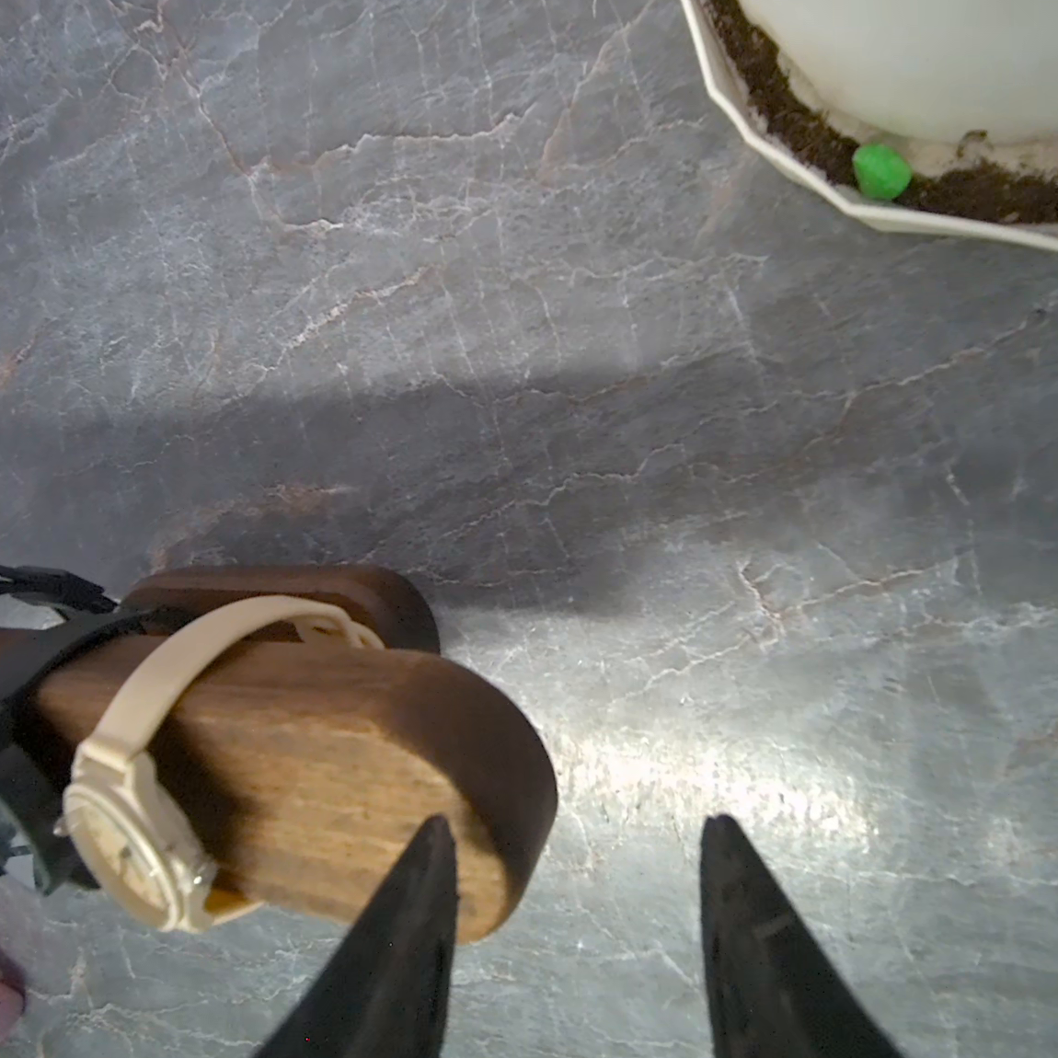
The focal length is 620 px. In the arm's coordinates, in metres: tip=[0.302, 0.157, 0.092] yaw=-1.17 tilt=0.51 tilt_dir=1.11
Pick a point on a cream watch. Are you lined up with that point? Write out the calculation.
Cream watch: pixel (122, 821)
Spot straight below the gripper: (678, 673)
Offset right in the image: about -0.078 m
Offset up in the image: about -0.003 m
Image right, in the arm's axes = (cos(yaw), sin(yaw)) = (cos(-1.17), sin(-1.17)) = (0.390, -0.921)
Image up, in the arm's axes = (-sin(yaw), cos(yaw)) = (0.921, 0.390)
Move = offset right * image right + offset up * image up = -0.078 * (0.390, -0.921) + (-0.003) * (0.921, 0.390) = (-0.033, 0.071) m
Goal = tip + move = (0.302, 0.157) + (-0.033, 0.071) = (0.269, 0.228) m
Length of the move = sqrt((-0.033)^2 + 0.071^2) = 0.078 m
Lined up (within 0.02 m)? 0.078 >= 0.02, so no
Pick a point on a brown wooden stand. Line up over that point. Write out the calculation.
Brown wooden stand: pixel (313, 747)
Spot straight below the gripper: (678, 673)
Offset right in the image: about -0.042 m
Offset up in the image: about 0.013 m, after correcting for the viewing angle (in raw pixels, the point is below the landing spot)
Image right, in the arm's axes = (cos(yaw), sin(yaw)) = (cos(-1.17), sin(-1.17)) = (0.390, -0.921)
Image up, in the arm's axes = (-sin(yaw), cos(yaw)) = (0.921, 0.390)
Move = offset right * image right + offset up * image up = -0.042 * (0.390, -0.921) + 0.013 * (0.921, 0.390) = (-0.004, 0.044) m
Goal = tip + move = (0.302, 0.157) + (-0.004, 0.044) = (0.298, 0.201) m
Length of the move = sqrt((-0.004)^2 + 0.044^2) = 0.044 m
Lined up before moving (within 0.02 m)? 0.044 >= 0.02, so no
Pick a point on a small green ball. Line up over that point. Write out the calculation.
Small green ball: pixel (883, 172)
Spot straight below the gripper: (678, 673)
Offset right in the image: about 0.046 m
Offset up in the image: about 0.115 m
Image right, in the arm's axes = (cos(yaw), sin(yaw)) = (cos(-1.17), sin(-1.17)) = (0.390, -0.921)
Image up, in the arm's axes = (-sin(yaw), cos(yaw)) = (0.921, 0.390)
Move = offset right * image right + offset up * image up = 0.046 * (0.390, -0.921) + 0.115 * (0.921, 0.390) = (0.124, 0.002) m
Goal = tip + move = (0.302, 0.157) + (0.124, 0.002) = (0.426, 0.159) m
Length of the move = sqrt(0.124^2 + 0.002^2) = 0.124 m
Lined up before moving (within 0.02 m)? 0.124 >= 0.02, so no
